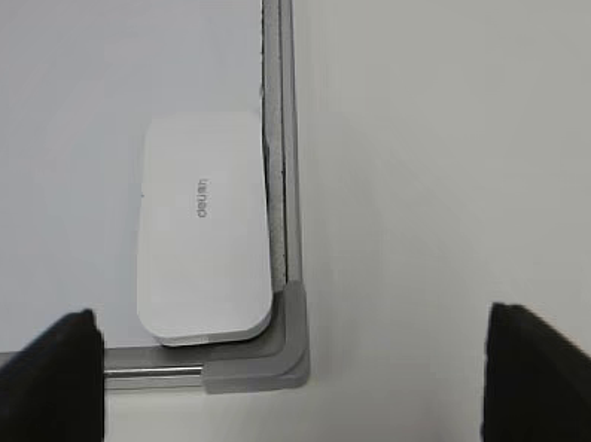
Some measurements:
> Find the eraser. Give the pixel, then the depth in cm.
(203, 229), 31.0 cm
